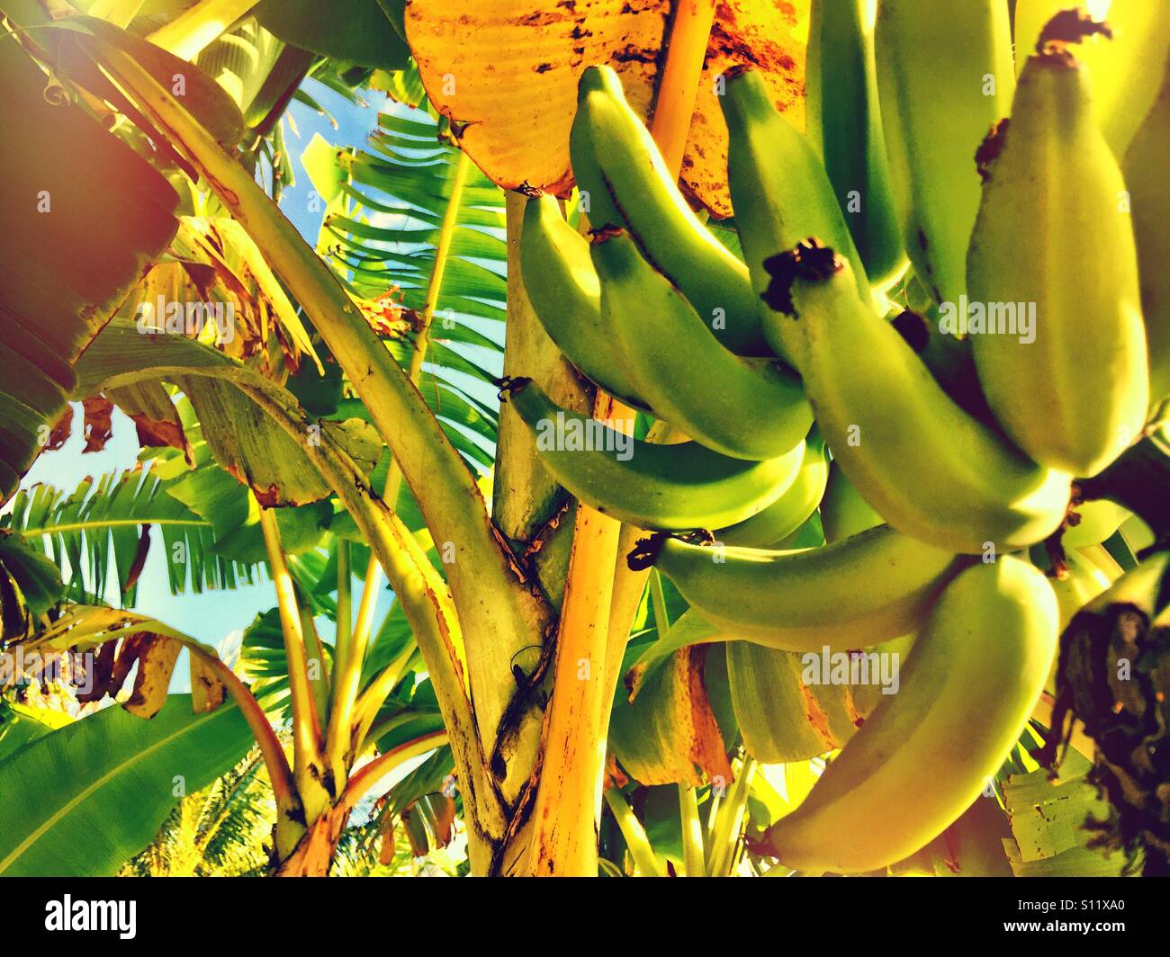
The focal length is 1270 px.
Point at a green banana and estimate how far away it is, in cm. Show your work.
Position in the image: (1059, 279)
Opposite edges: (1045, 54), (1073, 471)
Size in the image = √((1073 - 1045)² + (471 - 54)²) = 418 px
Actual size ≈ 14.0 cm
Depth = focal length × actual size / size in the image = 1270 × 14.0 / 418 = 42.5 cm
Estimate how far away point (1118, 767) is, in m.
0.438
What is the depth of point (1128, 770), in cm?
43.6
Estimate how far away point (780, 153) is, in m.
0.519
